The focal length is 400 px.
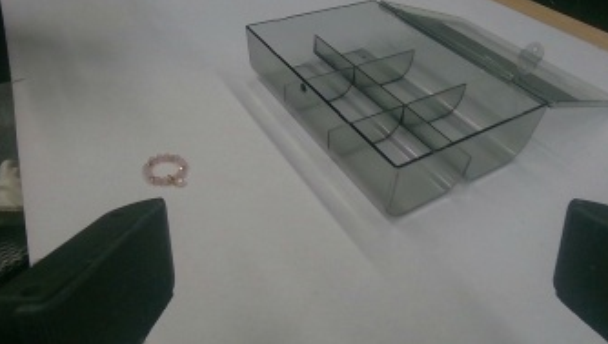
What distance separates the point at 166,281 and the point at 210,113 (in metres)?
0.23

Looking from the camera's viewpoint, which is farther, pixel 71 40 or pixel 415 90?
pixel 71 40

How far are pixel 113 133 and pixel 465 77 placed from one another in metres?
0.26

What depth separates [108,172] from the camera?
0.25 meters

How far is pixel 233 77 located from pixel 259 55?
4.6cm

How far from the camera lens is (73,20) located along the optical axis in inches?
16.19

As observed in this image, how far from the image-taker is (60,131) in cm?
28.1

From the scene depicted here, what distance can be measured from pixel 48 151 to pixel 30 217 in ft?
0.19

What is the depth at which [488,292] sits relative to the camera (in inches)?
7.68

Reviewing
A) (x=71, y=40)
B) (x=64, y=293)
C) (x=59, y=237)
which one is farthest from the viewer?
(x=71, y=40)

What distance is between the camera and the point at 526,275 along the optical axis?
202 millimetres

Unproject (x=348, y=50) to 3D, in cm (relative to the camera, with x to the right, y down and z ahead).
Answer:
(4.1, -11.2, 36.8)

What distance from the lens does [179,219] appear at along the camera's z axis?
8.91 inches

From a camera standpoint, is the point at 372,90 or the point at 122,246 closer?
the point at 122,246

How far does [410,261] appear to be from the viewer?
0.21 meters

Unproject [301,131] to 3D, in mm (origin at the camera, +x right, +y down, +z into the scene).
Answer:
(-2, -29, 288)

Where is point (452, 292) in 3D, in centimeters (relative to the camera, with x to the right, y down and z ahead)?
(7.5, 6.1, 19.5)

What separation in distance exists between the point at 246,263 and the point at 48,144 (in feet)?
0.56

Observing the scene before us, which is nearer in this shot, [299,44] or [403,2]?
[299,44]

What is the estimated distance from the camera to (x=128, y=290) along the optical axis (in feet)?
0.23

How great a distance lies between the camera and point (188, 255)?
0.684 ft

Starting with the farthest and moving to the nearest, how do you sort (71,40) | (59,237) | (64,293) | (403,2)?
(403,2) > (71,40) > (59,237) > (64,293)

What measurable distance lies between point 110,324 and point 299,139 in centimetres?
22.4
